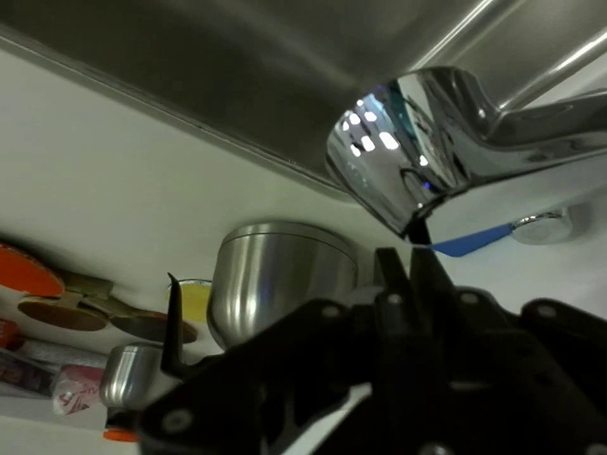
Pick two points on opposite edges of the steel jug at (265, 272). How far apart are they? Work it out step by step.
Physical size ≈ 16.1 cm
Edge pixels: (208, 298), (347, 237)
Size in pixels = √((347 - 208)² + (298 - 237)²) = 152 px
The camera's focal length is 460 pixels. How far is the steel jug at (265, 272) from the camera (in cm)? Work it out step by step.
Depth = focal length × physical size / size in pixels = 460 × 16.1 / 152 = 48.7 cm
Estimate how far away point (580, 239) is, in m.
0.38
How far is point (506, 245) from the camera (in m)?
0.44
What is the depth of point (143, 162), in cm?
42.1
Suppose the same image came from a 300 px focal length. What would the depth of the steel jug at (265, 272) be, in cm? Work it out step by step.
Depth = focal length × physical size / size in pixels = 300 × 16.1 / 152 = 31.8 cm
